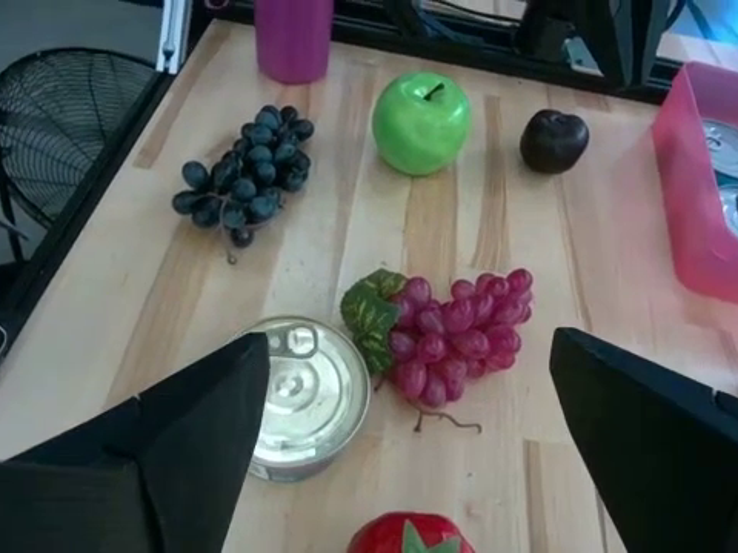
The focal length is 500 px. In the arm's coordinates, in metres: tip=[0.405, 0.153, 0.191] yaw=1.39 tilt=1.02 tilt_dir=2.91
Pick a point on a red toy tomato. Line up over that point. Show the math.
Red toy tomato: at (402, 532)
Spot straight below the gripper: (367, 520)
Gap right in the image: about 0.015 m
Gap up in the image: about -0.007 m
Image right, in the arm's axes = (cos(yaw), sin(yaw)) = (cos(1.39), sin(1.39)) = (0.180, 0.984)
Image up, in the arm's axes = (-sin(yaw), cos(yaw)) = (-0.984, 0.180)
Move = gap right * image right + gap up * image up = 0.015 * (0.180, 0.984) + (-0.007) * (-0.984, 0.180) = (0.010, 0.013) m
Target = tip + move = (0.405, 0.153) + (0.010, 0.013) = (0.415, 0.166) m
Length of the move = sqrt(0.010^2 + 0.013^2) = 0.016 m
Lined up before moving (within 0.02 m)? 0.016 < 0.02, so yes
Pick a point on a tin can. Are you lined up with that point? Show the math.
Tin can: at (317, 401)
Spot straight below the gripper: (367, 520)
Gap right in the image: about -0.028 m
Gap up in the image: about 0.058 m
Image right, in the arm's axes = (cos(yaw), sin(yaw)) = (cos(1.39), sin(1.39)) = (0.180, 0.984)
Image up, in the arm's axes = (-sin(yaw), cos(yaw)) = (-0.984, 0.180)
Move = gap right * image right + gap up * image up = -0.028 * (0.180, 0.984) + 0.058 * (-0.984, 0.180) = (-0.062, -0.017) m
Target = tip + move = (0.405, 0.153) + (-0.062, -0.017) = (0.343, 0.136) m
Length of the move = sqrt((-0.062)^2 + (-0.017)^2) = 0.064 m
Lined up (within 0.02 m)? 0.064 >= 0.02, so no
